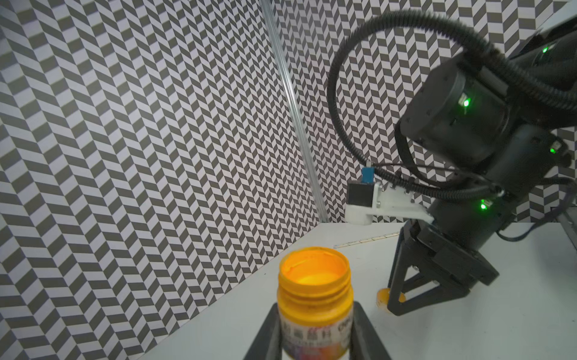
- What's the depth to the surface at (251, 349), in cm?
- Approximately 6.6 cm
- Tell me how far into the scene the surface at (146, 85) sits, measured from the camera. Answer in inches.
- Approximately 19.3 in
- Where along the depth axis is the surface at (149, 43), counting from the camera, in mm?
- Approximately 498 mm
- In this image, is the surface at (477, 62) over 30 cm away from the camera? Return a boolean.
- False
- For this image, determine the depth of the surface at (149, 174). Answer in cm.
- Approximately 48.5 cm
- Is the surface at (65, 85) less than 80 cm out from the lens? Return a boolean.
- True
